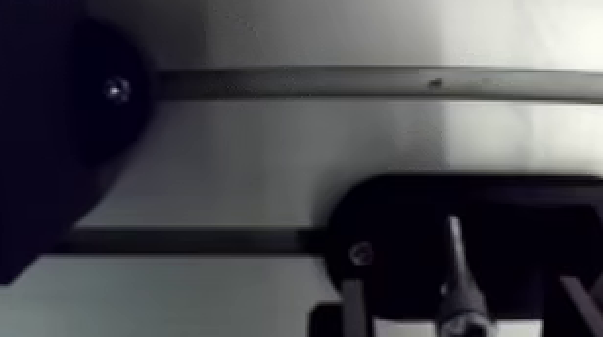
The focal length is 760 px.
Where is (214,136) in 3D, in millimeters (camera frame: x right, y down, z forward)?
(-27, -10, 229)

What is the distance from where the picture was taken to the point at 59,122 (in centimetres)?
19.9

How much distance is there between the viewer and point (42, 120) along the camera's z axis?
0.619ft

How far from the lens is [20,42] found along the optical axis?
17.5 cm

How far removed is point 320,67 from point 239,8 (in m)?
0.030

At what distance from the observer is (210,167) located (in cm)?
23.1

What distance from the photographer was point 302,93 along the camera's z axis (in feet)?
0.747

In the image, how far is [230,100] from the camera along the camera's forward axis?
22.6cm

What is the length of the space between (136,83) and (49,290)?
0.270 ft

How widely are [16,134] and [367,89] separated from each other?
0.343ft

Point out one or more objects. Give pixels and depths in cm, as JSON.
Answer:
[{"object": "silvery bolt", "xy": [459, 294], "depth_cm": 18.6}, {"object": "black oval holder", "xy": [384, 228], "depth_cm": 22.2}]

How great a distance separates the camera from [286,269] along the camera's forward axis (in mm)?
238

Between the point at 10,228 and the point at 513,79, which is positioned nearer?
the point at 10,228

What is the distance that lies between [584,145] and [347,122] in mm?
74

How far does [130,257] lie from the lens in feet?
0.790

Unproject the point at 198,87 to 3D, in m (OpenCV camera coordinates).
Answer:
(-0.032, -0.025, 0.231)

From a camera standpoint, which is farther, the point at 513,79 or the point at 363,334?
the point at 513,79

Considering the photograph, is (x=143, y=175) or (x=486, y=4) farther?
(x=143, y=175)
